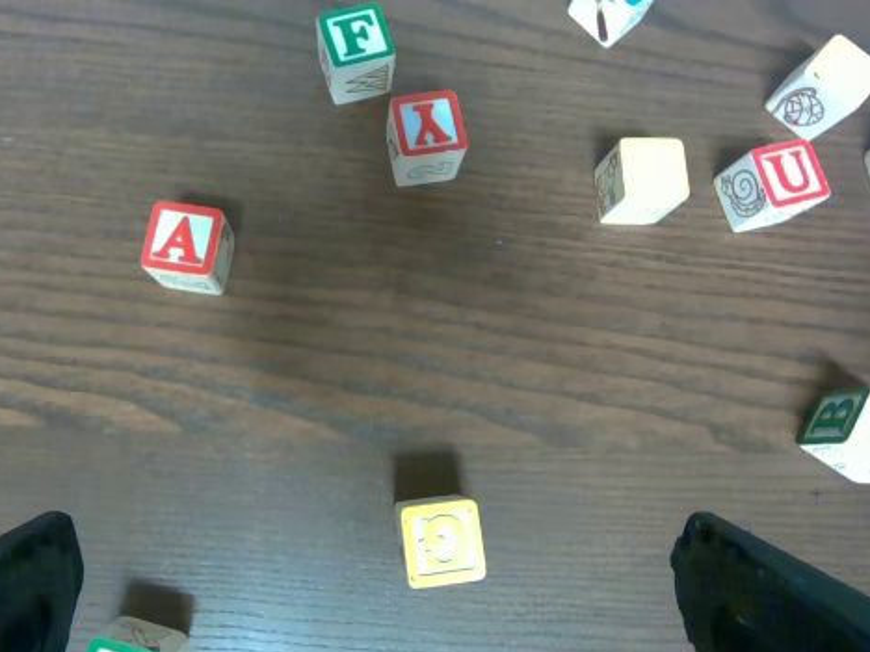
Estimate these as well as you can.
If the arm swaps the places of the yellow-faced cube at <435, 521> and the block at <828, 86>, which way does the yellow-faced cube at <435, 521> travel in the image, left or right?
right

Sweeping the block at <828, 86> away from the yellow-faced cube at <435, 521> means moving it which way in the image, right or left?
right

